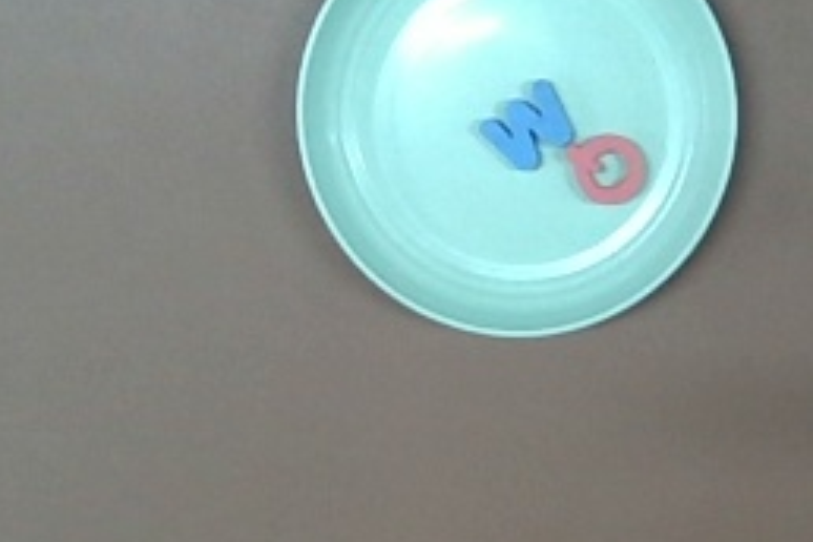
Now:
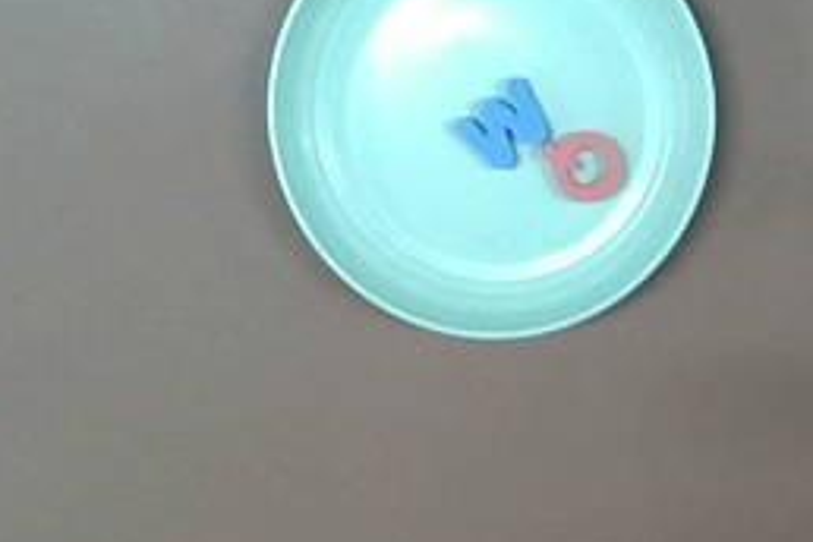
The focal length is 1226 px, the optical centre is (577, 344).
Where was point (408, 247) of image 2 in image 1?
[431, 245]
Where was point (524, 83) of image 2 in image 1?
[549, 86]
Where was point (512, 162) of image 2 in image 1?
[535, 163]
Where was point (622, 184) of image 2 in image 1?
[643, 187]
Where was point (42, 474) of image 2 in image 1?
[63, 464]
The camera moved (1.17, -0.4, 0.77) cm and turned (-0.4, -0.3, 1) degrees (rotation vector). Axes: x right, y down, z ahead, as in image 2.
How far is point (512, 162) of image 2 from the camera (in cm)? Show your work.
Match in image 1: (535, 163)
Lens distortion: small
With the camera's turn undone = (535, 163) rotated by (0.4, 0.3, -1) degrees = (538, 155)
Shift in x = 538 - 512 = 26 px
Pixels from centre = 538 - 577 = -39 px
Depth = (focal length × move right - pixels from centre × move ahead) / shift = (1226 × 1.17 - (-39) × 0.77) / 26 = (1434.42 - (-30.03)) / 26 = 1464.45 / 26 = 56.3 cm
